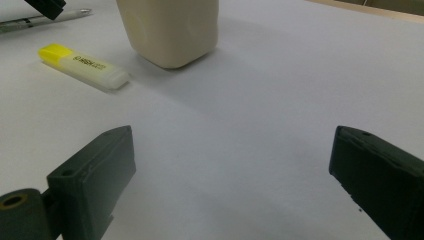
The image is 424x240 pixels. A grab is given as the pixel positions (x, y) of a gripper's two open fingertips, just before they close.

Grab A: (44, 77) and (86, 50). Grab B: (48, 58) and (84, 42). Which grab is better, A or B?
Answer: A

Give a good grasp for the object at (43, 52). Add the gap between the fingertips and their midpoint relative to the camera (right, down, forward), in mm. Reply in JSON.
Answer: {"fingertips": [[65, 83], [101, 58]], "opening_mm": 50, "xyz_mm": [-133, -52, 226]}

